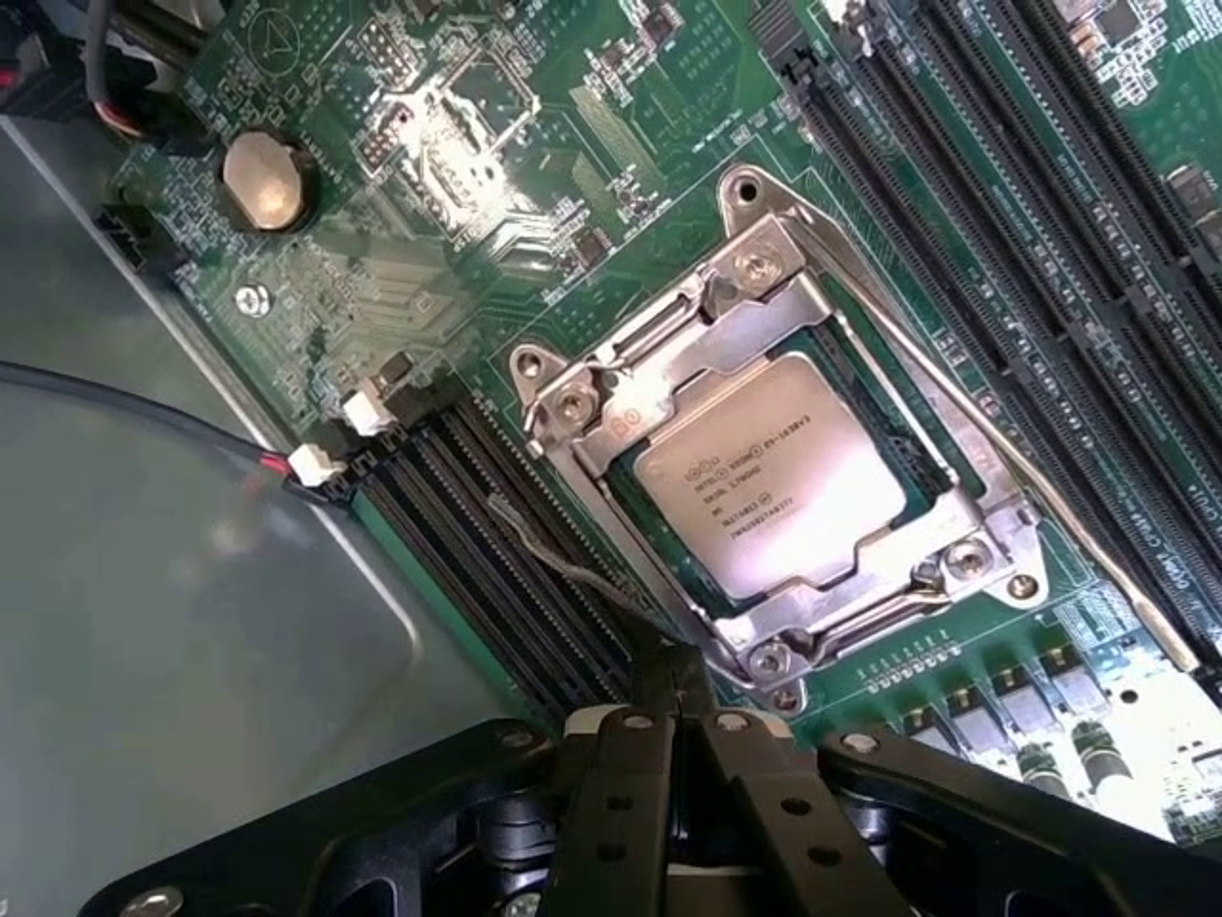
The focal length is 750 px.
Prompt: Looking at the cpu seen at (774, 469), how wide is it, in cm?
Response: 4.3 cm

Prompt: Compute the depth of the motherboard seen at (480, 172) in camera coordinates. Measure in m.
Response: 0.154 m

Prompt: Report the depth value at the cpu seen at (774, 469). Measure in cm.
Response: 14.9 cm

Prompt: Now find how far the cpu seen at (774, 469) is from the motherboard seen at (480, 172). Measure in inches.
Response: 3.3 in

